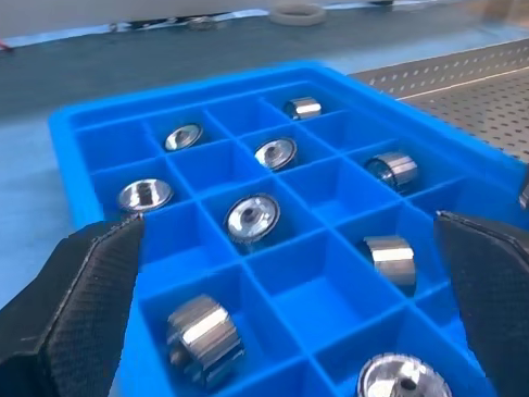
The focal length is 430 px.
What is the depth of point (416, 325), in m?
0.181
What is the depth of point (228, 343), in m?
0.179
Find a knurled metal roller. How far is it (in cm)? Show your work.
Pixel: (204, 344)
Edges: (171, 314), (234, 367)
Span in pixels = √((234 − 171)² + (367 − 314)²) = 82 px
Actual span ≈ 3.5 cm
Depth = focal length × actual span ÷ span in pixels = 430 × 3.5 ÷ 82 = 18.4 cm
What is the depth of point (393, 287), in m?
0.193
